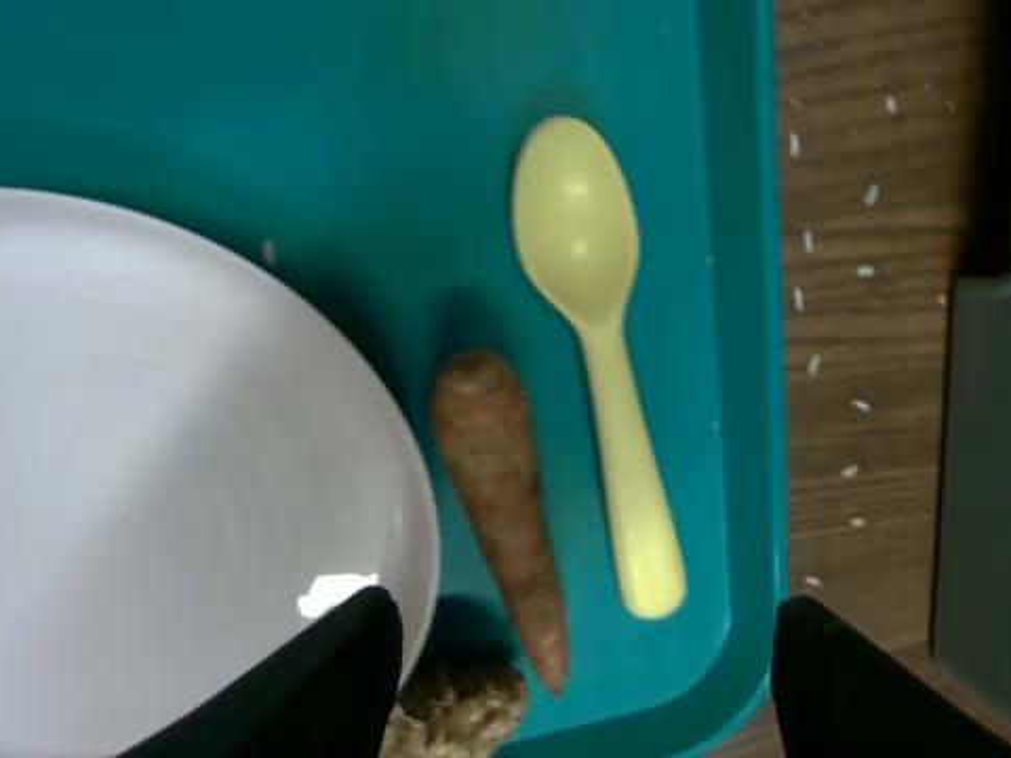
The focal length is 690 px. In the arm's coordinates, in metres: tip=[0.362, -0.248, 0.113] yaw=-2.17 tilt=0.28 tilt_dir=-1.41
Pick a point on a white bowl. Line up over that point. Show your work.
White bowl: at (169, 462)
Spot straight below the gripper: (517, 422)
Error right in the image ~ -0.096 m
Error up in the image ~ -0.014 m
Image right, in the arm's axes = (cos(yaw), sin(yaw)) = (cos(-2.17), sin(-2.17)) = (-0.564, -0.826)
Image up, in the arm's axes = (-sin(yaw), cos(yaw)) = (0.826, -0.564)
Move = error right * image right + error up * image up = -0.096 * (-0.564, -0.826) + (-0.014) * (0.826, -0.564) = (0.043, 0.087) m
Goal = tip + move = (0.362, -0.248) + (0.043, 0.087) = (0.405, -0.161) m
Distance to move = sqrt(0.043**2 + 0.087**2) = 0.097 m
Lined up before moving (within 0.02 m)? 0.097 >= 0.02, so no
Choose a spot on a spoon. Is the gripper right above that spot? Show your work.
Spoon: at (576, 230)
Spot straight below the gripper: (517, 422)
Error right in the image ~ 0.018 m
Error up in the image ~ 0.048 m
Image right, in the arm's axes = (cos(yaw), sin(yaw)) = (cos(-2.17), sin(-2.17)) = (-0.564, -0.826)
Image up, in the arm's axes = (-sin(yaw), cos(yaw)) = (0.826, -0.564)
Move = error right * image right + error up * image up = 0.018 * (-0.564, -0.826) + 0.048 * (0.826, -0.564) = (0.029, -0.042) m
Goal = tip + move = (0.362, -0.248) + (0.029, -0.042) = (0.391, -0.290) m
Distance to move = sqrt(0.029**2 + (-0.042)**2) = 0.051 m
Lined up (within 0.02 m)? 0.051 >= 0.02, so no
